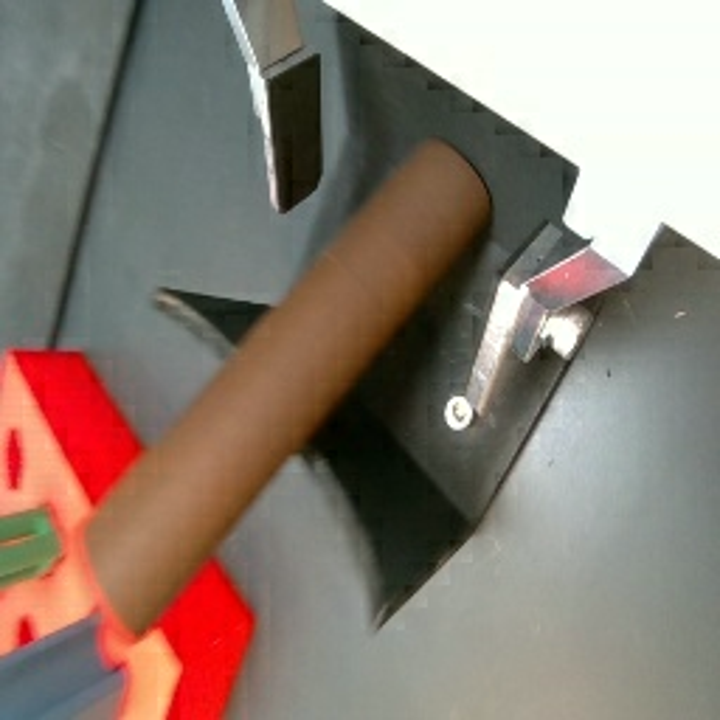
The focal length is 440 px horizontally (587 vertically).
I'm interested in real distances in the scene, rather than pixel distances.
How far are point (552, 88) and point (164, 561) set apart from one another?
12.3cm

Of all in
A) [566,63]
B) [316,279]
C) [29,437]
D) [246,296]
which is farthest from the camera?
[29,437]

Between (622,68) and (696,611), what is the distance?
0.13 metres

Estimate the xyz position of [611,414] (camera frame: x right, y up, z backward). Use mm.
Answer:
(87, -13, -147)

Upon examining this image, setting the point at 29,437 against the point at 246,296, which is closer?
the point at 246,296

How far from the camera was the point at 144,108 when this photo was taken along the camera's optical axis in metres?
0.30

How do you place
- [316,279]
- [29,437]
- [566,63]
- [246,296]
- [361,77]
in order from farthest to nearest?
[29,437] → [246,296] → [361,77] → [316,279] → [566,63]

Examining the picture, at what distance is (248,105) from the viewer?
245 mm

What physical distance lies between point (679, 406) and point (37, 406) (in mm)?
340

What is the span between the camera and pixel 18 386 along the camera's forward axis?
29.8 centimetres

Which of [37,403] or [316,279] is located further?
[37,403]

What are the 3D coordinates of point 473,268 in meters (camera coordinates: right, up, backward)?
(0.046, 0.027, -0.166)

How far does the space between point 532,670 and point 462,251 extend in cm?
11.8

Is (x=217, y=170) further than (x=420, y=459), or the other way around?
(x=217, y=170)

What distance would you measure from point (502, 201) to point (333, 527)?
0.434 feet

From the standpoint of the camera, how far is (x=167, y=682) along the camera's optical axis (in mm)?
203

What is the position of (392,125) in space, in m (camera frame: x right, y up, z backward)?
(0.016, 0.071, -0.174)

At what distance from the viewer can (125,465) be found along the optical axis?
0.924 feet

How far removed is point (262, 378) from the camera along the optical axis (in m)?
0.13

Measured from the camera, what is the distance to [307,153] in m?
0.17

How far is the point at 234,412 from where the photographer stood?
0.422 ft

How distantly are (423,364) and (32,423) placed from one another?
262 millimetres

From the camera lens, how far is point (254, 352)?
13.5 cm
